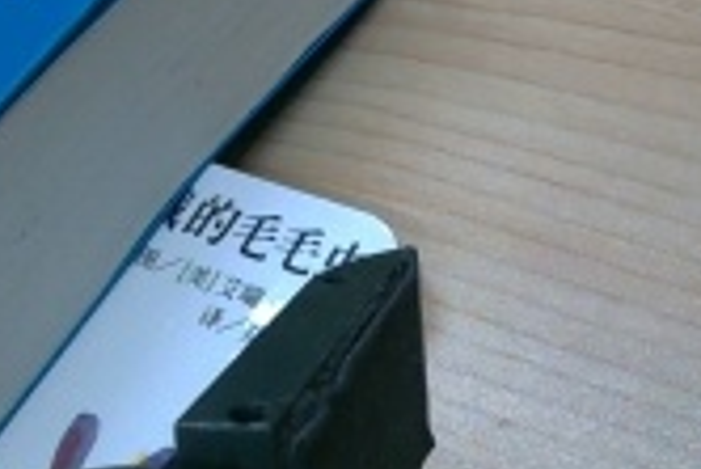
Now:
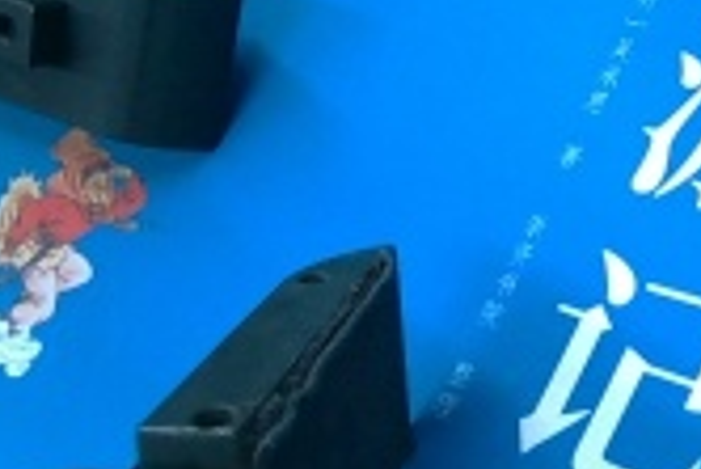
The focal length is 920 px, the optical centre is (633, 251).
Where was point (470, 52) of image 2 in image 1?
out of view
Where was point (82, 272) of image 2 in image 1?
out of view
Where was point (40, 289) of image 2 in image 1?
out of view
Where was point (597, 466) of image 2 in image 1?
out of view
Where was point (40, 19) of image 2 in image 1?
out of view
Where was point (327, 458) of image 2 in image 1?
on the gripper
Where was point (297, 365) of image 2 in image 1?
on the gripper
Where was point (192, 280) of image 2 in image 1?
out of view
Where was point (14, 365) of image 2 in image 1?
out of view
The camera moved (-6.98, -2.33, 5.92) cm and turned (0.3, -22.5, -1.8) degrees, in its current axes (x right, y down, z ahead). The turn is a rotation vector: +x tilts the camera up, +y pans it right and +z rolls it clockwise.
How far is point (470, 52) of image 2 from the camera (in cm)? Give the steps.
Same point in image 1: out of view, so can't triangulate
Estimated depth ≈ 10.6 cm
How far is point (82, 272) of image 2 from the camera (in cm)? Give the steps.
Same point in image 1: out of view, so can't triangulate
Estimated depth ≈ 11.5 cm
